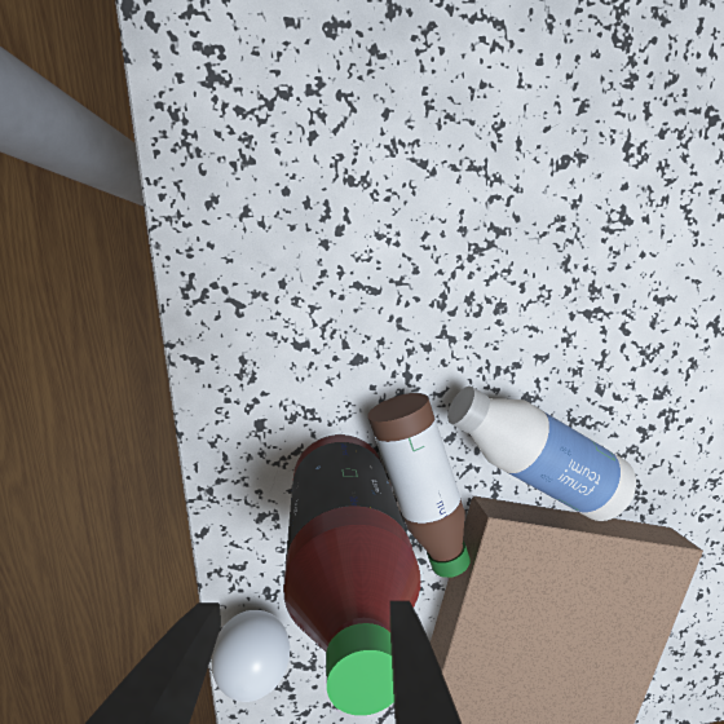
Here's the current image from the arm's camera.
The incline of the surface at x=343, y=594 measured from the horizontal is 58°.
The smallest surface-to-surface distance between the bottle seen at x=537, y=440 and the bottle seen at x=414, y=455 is 0.8 centimetres.
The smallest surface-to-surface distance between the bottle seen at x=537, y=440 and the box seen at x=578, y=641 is 1.0 centimetres.
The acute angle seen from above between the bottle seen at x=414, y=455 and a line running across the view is 71°.
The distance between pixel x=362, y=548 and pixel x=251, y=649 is 16.9 centimetres.
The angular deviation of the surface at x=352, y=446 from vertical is 0°.
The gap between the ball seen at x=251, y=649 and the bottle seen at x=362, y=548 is 7.8 centimetres.
